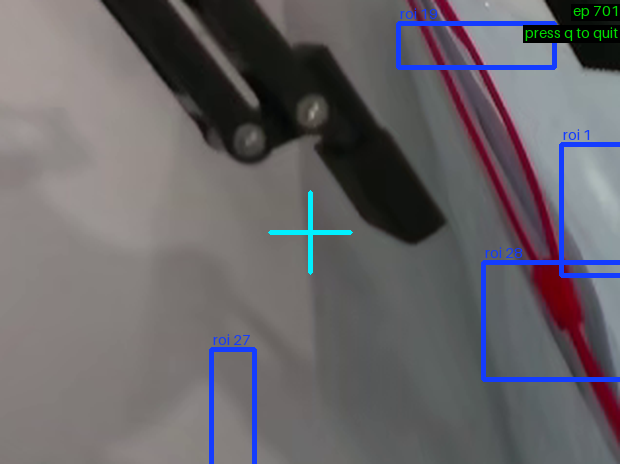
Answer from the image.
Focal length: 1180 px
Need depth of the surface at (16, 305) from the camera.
~277 millimetres
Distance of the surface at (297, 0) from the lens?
~362 millimetres
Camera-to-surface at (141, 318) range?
~290 millimetres
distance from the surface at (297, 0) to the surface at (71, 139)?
~94 millimetres
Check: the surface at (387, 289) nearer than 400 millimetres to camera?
yes
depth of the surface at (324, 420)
~300 millimetres
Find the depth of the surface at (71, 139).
~303 millimetres
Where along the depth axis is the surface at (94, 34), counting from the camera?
~321 millimetres
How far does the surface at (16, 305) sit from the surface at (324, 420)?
~79 millimetres
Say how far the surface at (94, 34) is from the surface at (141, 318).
~82 millimetres
